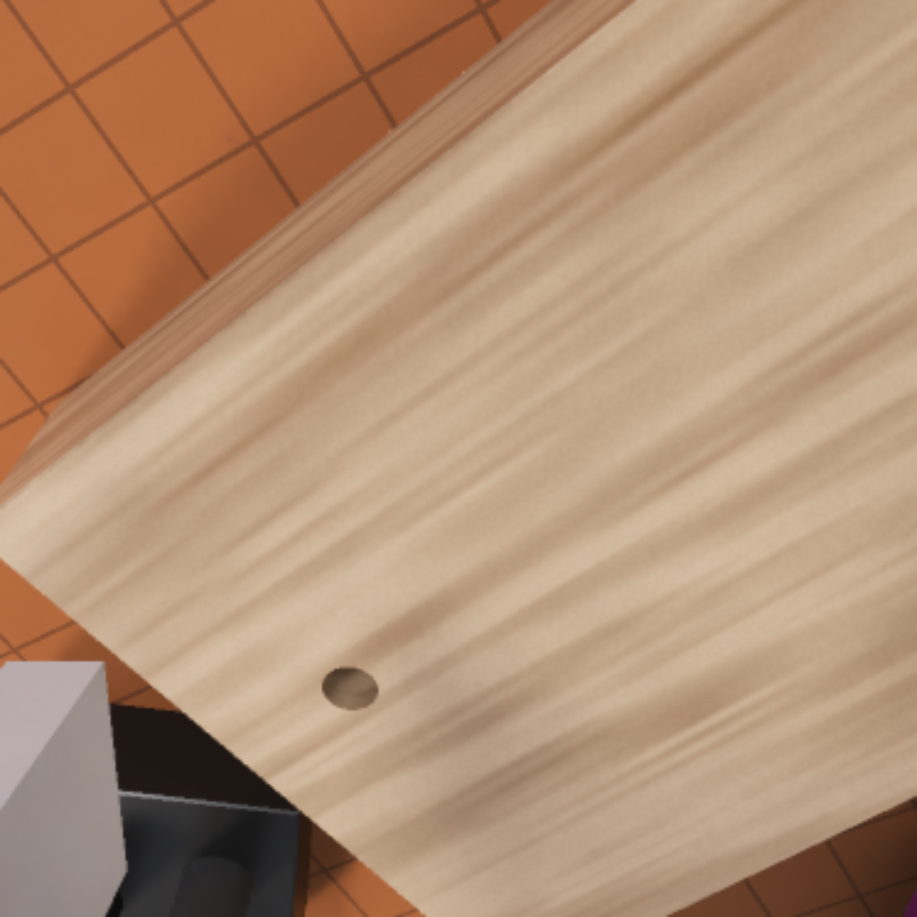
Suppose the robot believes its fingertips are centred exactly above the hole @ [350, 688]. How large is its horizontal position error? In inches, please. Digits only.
2.6

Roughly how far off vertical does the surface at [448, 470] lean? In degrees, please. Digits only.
90

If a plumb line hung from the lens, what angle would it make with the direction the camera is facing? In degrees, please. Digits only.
31

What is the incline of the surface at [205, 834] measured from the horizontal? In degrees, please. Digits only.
0

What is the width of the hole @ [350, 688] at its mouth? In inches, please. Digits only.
0.4

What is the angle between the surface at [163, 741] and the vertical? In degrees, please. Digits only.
0

